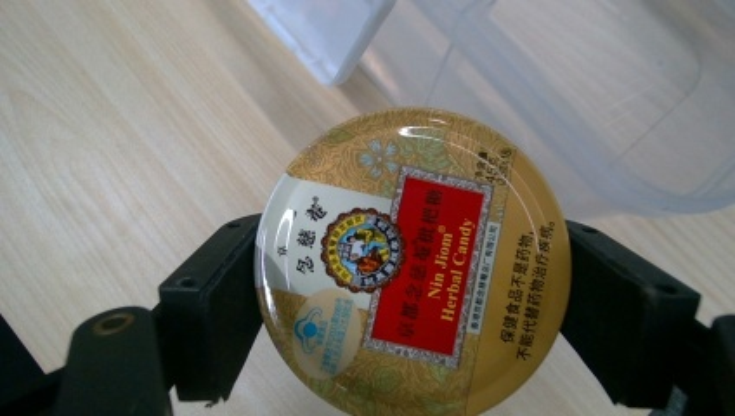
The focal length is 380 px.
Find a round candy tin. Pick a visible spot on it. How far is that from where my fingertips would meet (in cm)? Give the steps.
Where the fingertips would meet: at (396, 229), depth ≈ 11.2 cm
Round candy tin: at (415, 266), depth ≈ 8.0 cm
Forward = object depth - fingertip depth = 8.0 - 11.2 = -3.2 cm
Right of the fingertips ≈ 0.1 cm
Down from the fingertips ≈ 0.6 cm
Distance = √(forward² + right² + down²) = √((-3.2)² + 0.1² + 0.6²) = 3.3 cm
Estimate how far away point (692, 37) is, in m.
0.241
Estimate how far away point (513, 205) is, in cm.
8.1
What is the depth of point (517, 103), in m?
0.226
